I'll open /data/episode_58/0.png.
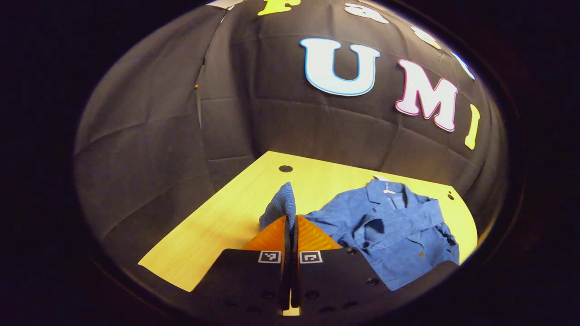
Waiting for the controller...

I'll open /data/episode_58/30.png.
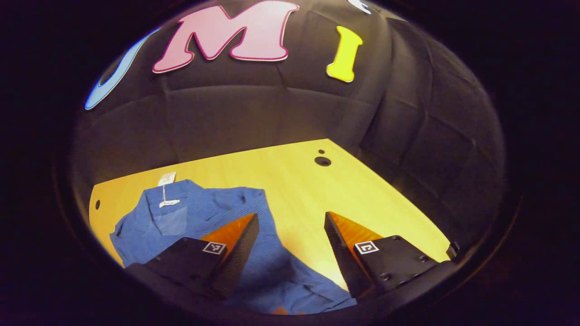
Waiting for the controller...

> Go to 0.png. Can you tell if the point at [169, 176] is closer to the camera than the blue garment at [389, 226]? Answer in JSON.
{"result": false}
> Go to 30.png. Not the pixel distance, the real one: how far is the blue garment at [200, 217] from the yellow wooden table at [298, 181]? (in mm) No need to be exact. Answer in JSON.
{"result_mm": 244}
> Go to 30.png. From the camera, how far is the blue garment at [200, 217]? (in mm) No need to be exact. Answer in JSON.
{"result_mm": 223}
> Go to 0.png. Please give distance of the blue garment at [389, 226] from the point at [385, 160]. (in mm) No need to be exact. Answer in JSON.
{"result_mm": 435}
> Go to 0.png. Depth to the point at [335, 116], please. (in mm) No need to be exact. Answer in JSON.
{"result_mm": 548}
